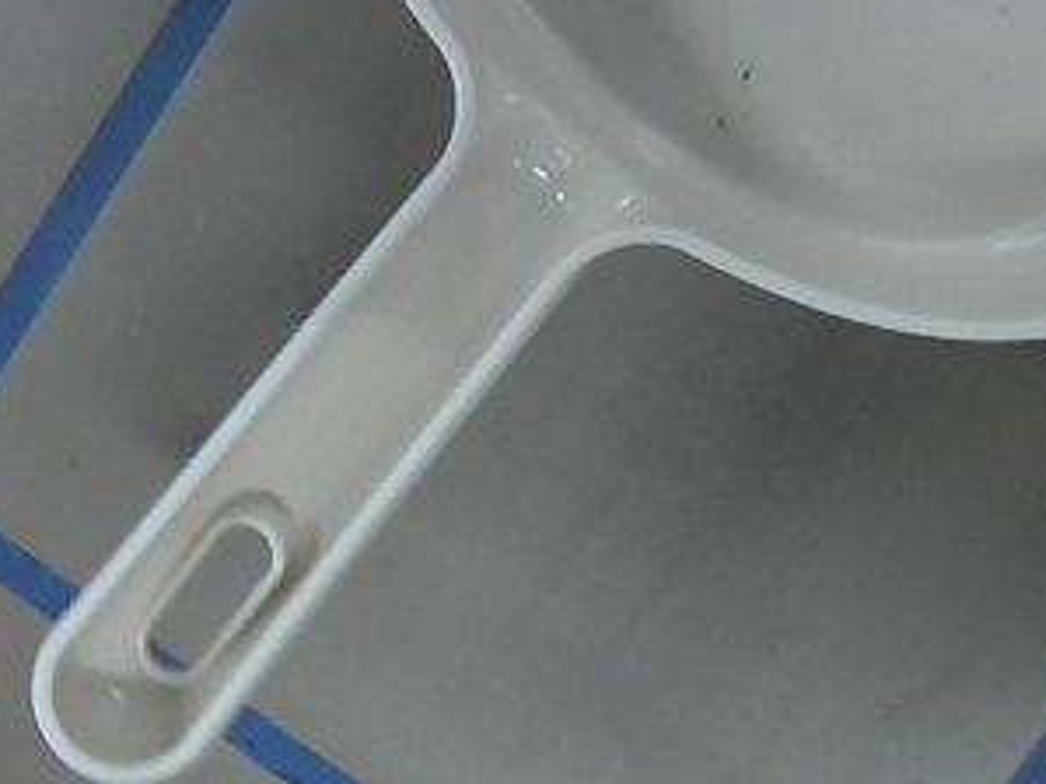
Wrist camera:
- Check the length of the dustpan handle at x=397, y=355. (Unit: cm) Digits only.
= 12.7
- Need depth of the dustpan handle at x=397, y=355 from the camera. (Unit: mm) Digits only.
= 275
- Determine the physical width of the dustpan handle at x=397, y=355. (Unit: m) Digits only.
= 0.030
